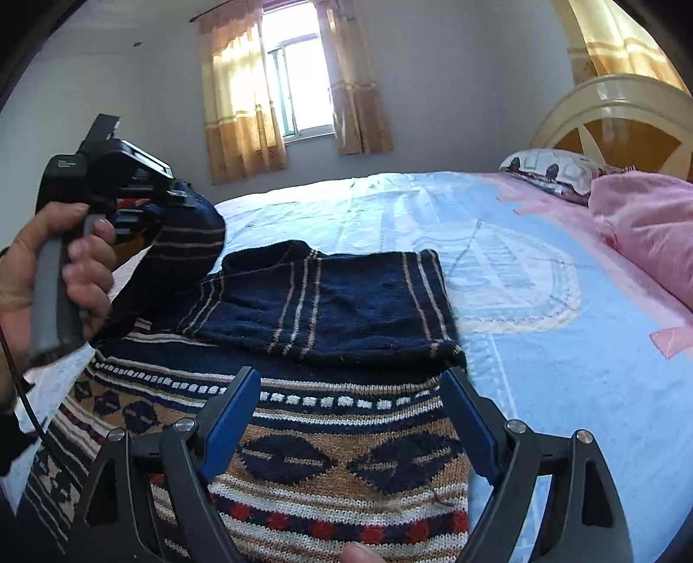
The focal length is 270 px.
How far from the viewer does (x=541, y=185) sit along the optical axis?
2.243 ft

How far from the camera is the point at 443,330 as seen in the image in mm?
219

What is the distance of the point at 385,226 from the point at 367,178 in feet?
2.594

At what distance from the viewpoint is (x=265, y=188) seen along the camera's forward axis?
202.7cm

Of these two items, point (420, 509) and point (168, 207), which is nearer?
point (420, 509)

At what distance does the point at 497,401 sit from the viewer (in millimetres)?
155

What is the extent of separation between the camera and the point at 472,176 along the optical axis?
0.903 metres

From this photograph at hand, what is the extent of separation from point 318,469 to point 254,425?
0.192 ft

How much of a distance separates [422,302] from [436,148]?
1.958 meters

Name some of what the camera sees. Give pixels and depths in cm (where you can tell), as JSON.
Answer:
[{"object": "cream headboard", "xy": [624, 113]}, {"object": "small knitted sweater", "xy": [328, 416], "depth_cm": 16.6}, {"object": "curtained window", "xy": [298, 91]}, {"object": "bed sheet", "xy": [542, 312], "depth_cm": 22.6}, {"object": "patterned pillow", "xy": [559, 169], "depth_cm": 57.6}, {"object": "pink quilt", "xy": [650, 230]}]

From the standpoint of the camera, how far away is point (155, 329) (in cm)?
28.5

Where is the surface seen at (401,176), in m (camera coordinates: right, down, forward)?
(0.237, -0.551, 1.089)

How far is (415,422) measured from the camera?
15.0 cm

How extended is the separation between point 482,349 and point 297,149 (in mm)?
2124

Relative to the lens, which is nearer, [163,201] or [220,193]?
[163,201]

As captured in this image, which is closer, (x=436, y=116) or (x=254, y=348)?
(x=254, y=348)

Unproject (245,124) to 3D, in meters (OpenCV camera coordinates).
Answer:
(-0.850, -1.433, 1.712)

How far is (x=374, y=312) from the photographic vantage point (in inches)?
10.05
